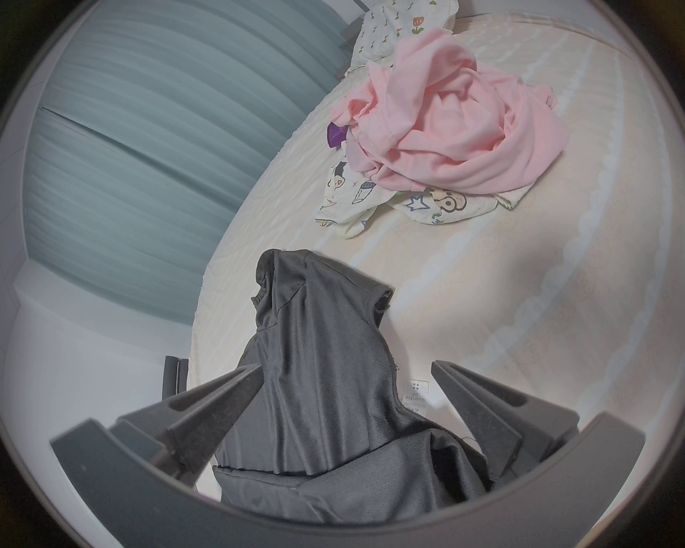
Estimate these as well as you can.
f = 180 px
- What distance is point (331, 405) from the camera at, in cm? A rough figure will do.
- 16 cm
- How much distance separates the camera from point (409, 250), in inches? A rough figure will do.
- 7 in
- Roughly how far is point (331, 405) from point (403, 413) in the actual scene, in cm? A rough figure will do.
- 7 cm
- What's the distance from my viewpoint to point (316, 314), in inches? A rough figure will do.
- 8 in
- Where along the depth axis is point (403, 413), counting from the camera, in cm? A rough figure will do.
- 12 cm
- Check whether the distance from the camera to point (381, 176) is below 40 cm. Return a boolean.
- True
